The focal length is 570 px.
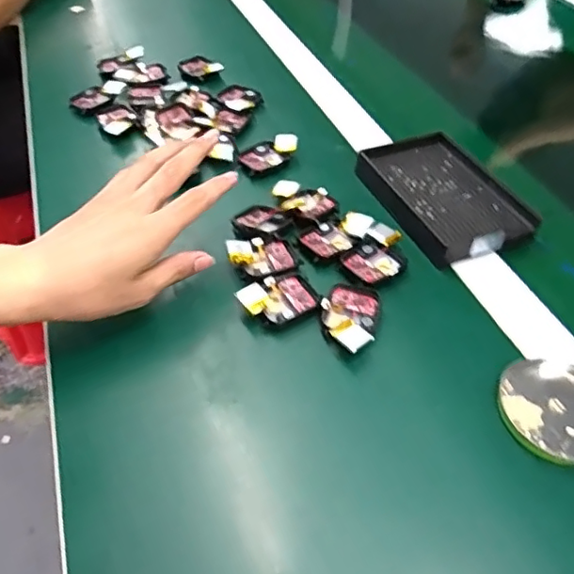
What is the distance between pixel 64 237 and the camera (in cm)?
35.4

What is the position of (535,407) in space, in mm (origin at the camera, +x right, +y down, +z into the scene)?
(150, 73, 353)

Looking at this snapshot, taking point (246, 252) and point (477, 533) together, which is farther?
point (246, 252)

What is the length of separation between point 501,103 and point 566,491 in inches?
45.36

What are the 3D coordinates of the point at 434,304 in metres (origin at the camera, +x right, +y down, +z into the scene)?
(0.103, 0.012, 0.402)

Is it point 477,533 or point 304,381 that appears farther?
point 304,381

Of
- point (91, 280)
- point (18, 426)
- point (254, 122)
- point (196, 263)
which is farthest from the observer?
point (18, 426)

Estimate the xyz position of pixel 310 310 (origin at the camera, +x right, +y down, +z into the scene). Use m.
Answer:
(0.016, 0.016, 0.394)

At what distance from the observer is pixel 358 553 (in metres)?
0.306

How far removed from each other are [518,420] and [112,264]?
0.262 meters

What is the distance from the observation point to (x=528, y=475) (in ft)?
1.073

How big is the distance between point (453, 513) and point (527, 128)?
1.118 m

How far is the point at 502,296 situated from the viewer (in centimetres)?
41.1

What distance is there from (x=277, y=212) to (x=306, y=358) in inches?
5.39

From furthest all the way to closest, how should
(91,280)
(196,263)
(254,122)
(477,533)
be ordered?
(254,122) → (196,263) → (91,280) → (477,533)

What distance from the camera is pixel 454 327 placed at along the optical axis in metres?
0.389

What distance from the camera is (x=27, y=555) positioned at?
3.042 ft

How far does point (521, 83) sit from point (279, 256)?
1.054 m

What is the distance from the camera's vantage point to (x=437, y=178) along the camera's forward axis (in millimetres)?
489

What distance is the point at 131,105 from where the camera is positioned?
1.906ft

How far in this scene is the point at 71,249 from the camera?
0.345m

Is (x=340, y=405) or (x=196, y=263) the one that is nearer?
(x=340, y=405)

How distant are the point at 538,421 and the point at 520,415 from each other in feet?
0.034
